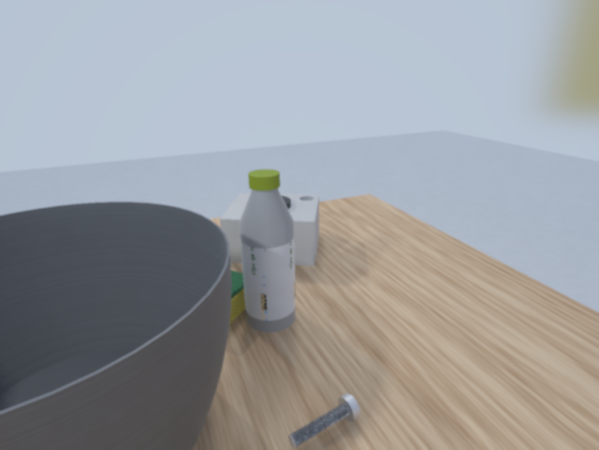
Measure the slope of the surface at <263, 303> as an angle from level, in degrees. 90 degrees
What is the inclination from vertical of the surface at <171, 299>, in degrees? 16 degrees
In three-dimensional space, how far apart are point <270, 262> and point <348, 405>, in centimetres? 14.3 cm
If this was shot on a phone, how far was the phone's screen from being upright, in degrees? 23 degrees
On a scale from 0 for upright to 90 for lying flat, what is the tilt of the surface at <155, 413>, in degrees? 8 degrees
